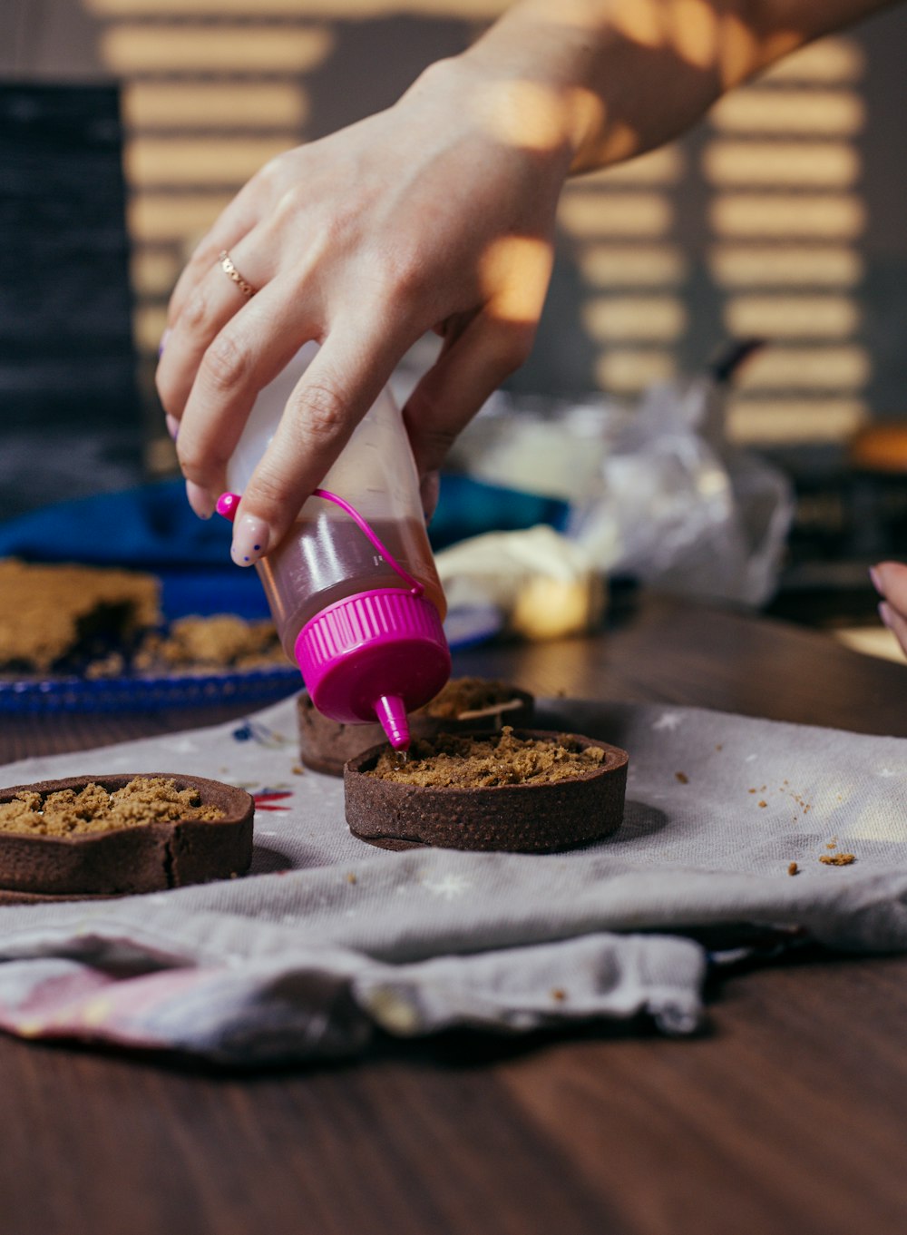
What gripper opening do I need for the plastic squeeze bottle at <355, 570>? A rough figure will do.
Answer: 5 centimeters
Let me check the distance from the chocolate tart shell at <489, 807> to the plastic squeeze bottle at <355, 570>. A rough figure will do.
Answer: 9 centimeters
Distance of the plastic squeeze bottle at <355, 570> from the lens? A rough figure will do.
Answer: 60 centimeters
